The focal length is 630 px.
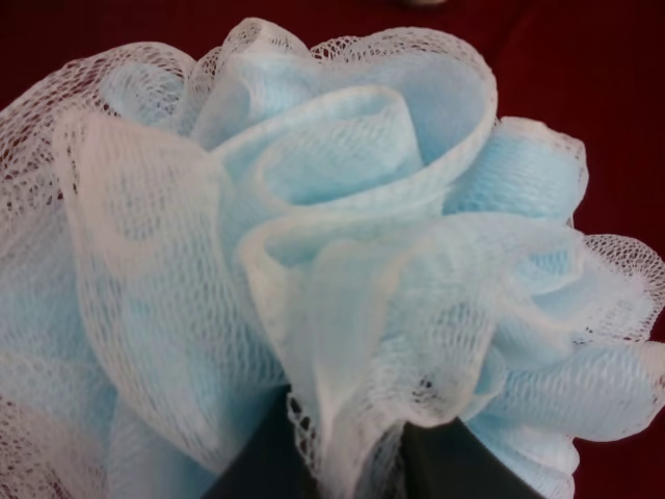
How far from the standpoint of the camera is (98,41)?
322mm

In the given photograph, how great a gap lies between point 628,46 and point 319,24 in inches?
6.68

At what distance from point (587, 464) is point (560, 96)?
0.196 meters

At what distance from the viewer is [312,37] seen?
0.335 m

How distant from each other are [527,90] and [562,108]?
21mm

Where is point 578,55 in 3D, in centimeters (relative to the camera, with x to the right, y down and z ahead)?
(13.2, -10.6, 34.7)

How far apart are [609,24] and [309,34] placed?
16.5 centimetres

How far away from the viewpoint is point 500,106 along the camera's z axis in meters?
0.342

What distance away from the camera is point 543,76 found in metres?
0.345

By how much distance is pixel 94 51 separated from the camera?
0.322 meters

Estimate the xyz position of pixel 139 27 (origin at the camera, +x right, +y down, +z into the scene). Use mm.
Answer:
(-100, -114, 325)

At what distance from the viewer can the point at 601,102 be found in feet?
1.138

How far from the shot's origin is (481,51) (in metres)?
0.343

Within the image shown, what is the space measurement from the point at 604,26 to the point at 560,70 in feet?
0.117

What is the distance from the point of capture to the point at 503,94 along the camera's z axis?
342mm

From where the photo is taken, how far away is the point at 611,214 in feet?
1.127

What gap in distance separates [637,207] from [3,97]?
333mm

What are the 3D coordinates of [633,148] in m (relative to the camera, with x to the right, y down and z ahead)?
(0.161, -0.056, 0.347)
